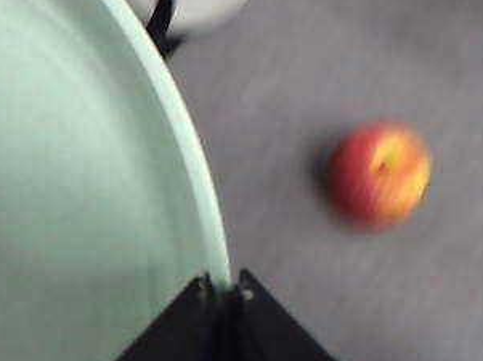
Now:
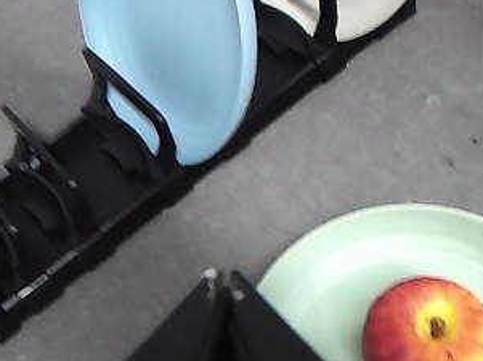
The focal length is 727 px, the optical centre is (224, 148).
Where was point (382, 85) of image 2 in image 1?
[209, 73]
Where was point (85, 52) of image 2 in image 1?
out of view
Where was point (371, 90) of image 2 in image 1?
[199, 76]
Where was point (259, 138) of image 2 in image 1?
hidden
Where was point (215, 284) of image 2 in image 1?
on the gripper
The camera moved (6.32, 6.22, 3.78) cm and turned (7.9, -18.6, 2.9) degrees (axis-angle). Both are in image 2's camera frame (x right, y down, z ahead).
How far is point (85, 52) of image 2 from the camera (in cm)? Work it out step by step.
Match in image 1: out of view, so can't triangulate
Estimated depth ≈ 53.9 cm
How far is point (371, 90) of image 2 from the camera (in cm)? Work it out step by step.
Match in image 1: (199, 76)
Lens distortion: small
Without the rotation = (199, 76) rotated by (-7.9, 18.6, -2.9) degrees = (440, 172)
Shift in y = 172 - 90 = 82 px
Pixels from centre = 172 - 148 = 24 px
Depth = (focal length × move down - pixels from centre × move ahead) / shift = (727 × 6.22 - 24 × 3.78) / 82 = (4521.94 - 90.72) / 82 = 4431.22 / 82 = 54.0 cm
